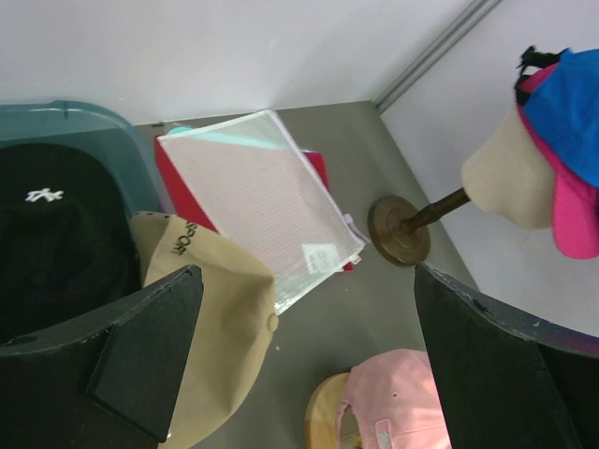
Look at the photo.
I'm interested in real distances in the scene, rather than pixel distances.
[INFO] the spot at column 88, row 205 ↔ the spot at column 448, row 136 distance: 73.9 cm
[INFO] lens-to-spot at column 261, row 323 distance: 35.6 cm
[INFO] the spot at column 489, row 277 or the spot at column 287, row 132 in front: the spot at column 287, row 132
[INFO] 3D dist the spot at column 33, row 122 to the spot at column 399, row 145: 74.4 cm
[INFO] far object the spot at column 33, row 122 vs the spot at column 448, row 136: the spot at column 448, row 136
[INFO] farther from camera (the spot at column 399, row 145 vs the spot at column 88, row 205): the spot at column 399, row 145
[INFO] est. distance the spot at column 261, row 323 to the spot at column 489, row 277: 67.1 cm
